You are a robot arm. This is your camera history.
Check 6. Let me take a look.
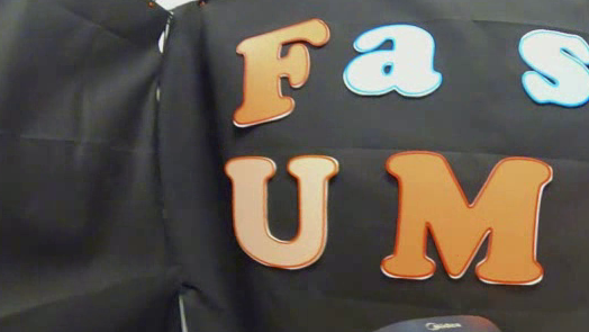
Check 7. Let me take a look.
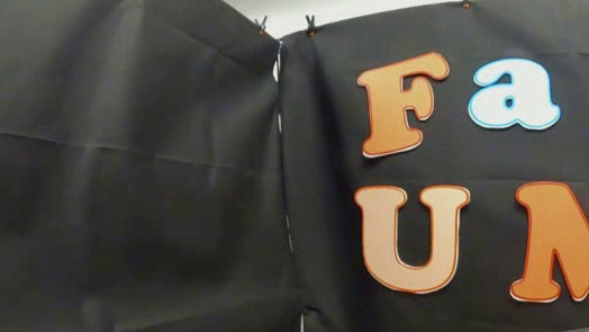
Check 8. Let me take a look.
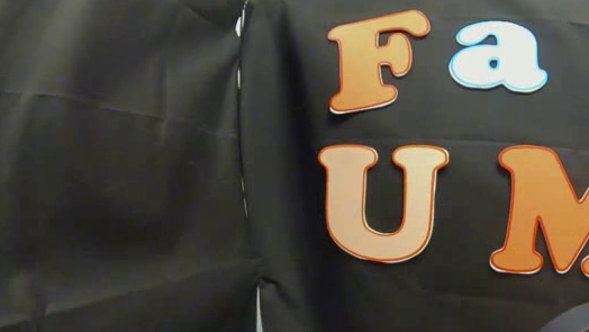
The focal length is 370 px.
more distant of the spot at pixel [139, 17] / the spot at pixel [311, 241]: the spot at pixel [311, 241]
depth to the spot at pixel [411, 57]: 85.8cm
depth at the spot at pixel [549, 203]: 62.3cm
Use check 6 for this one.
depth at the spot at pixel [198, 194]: 106.3cm
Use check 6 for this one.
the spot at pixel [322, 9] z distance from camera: 95.3cm
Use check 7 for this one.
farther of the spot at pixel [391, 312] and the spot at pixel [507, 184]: the spot at pixel [391, 312]
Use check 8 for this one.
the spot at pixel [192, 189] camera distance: 85.7cm
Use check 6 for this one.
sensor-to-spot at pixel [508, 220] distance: 66.2cm
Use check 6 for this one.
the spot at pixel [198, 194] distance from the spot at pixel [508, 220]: 84.9cm
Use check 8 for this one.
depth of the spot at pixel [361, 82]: 91.6cm
